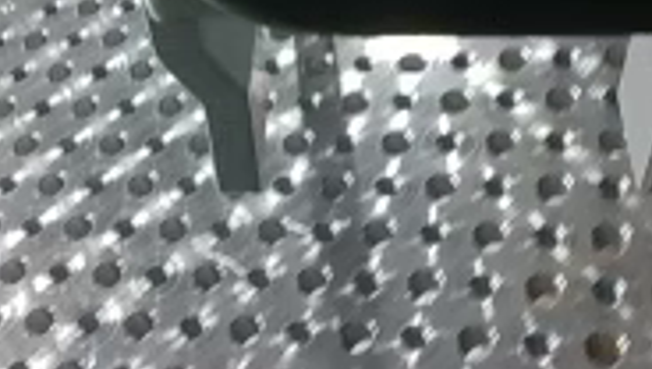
Checking: how far is pixel (271, 111) from my camera right now? (in millimeters)
Answer: About 304 millimetres
what is distance of pixel (274, 243) to the camera
(in millimeters)
Answer: About 277 millimetres
Find the depth of pixel (593, 40). (in millimeters)
Answer: About 288 millimetres
Which one's nearer, pixel (58, 30) or pixel (597, 310)?
Answer: Pixel (597, 310)
How far into the scene is pixel (253, 299), counting from the camera? (in millimeters)
Answer: About 269 millimetres
Could you check if pixel (384, 317) is closer to the camera than 500 millimetres?
Answer: Yep
Estimate the real-world distance between pixel (597, 310) and pixel (58, 30). (in millimeters)
Answer: About 199 millimetres
